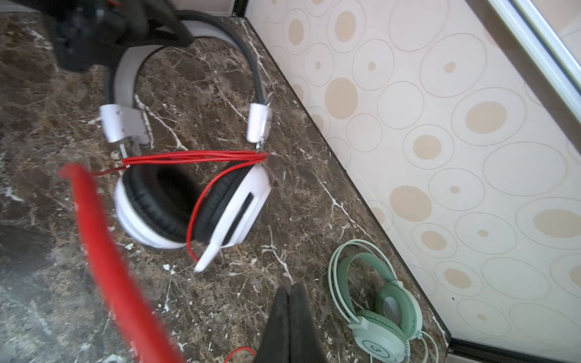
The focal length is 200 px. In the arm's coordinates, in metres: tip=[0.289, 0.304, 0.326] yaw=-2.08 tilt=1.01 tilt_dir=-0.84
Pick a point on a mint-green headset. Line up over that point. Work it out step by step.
Mint-green headset: at (382, 337)
Going straight down, the gripper lands at: (201, 289)
Error right in the picture ≈ 0.322 m
Error up in the picture ≈ -0.076 m
Picture right, in the arm's axes = (cos(yaw), sin(yaw)) = (cos(-2.08), sin(-2.08)) = (-0.487, -0.873)
Picture up, in the arm's axes = (-sin(yaw), cos(yaw)) = (0.873, -0.487)
Move = error right * picture right + error up * picture up = 0.322 * (-0.487, -0.873) + (-0.076) * (0.873, -0.487) = (-0.223, -0.244) m
Target = tip + move = (0.289, 0.304) + (-0.223, -0.244) = (0.066, 0.060) m
Length of the move = sqrt((-0.223)^2 + (-0.244)^2) = 0.331 m
Lined up before the move (within 0.02 m)? 0.331 >= 0.02, so no
